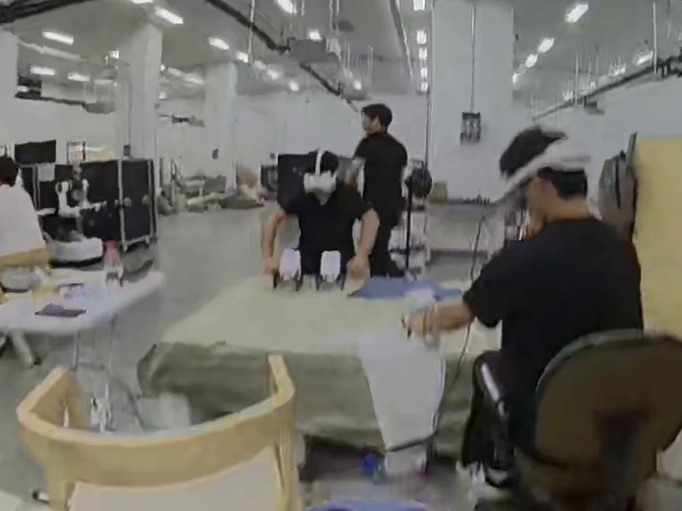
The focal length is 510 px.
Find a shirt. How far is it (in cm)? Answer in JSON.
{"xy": [559, 285], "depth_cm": 111.4}
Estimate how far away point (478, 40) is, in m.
5.632
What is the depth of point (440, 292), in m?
2.543
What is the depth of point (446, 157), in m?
5.925
